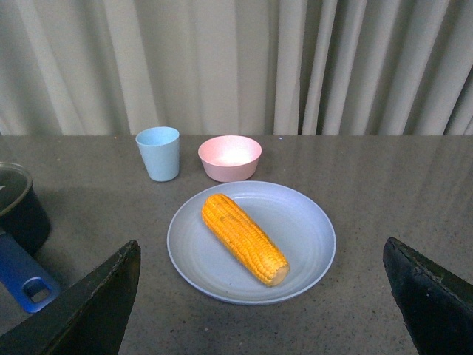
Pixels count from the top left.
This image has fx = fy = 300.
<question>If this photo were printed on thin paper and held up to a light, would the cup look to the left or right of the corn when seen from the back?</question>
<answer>right</answer>
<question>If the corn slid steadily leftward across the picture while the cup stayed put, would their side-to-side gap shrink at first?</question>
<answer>yes</answer>
